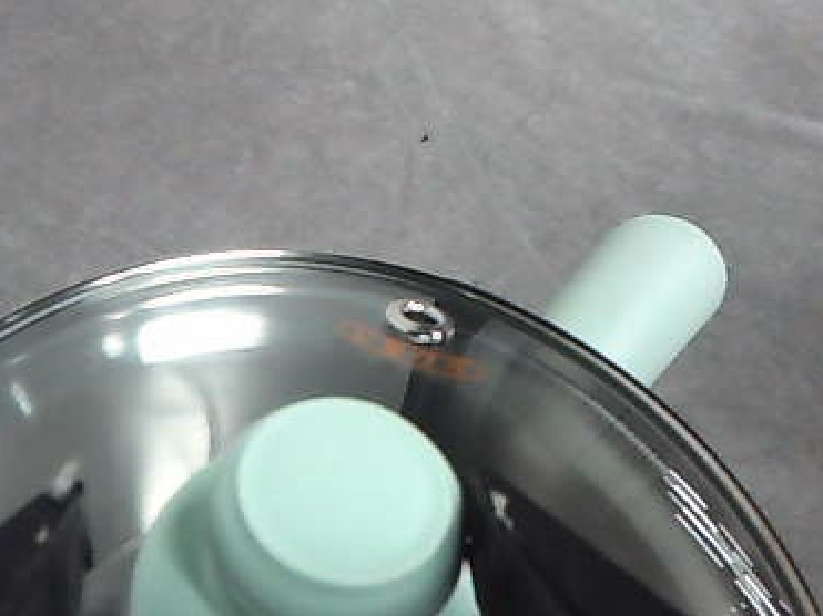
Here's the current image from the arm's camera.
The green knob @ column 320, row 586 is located 1.5 cm from the end effector's fingertips.
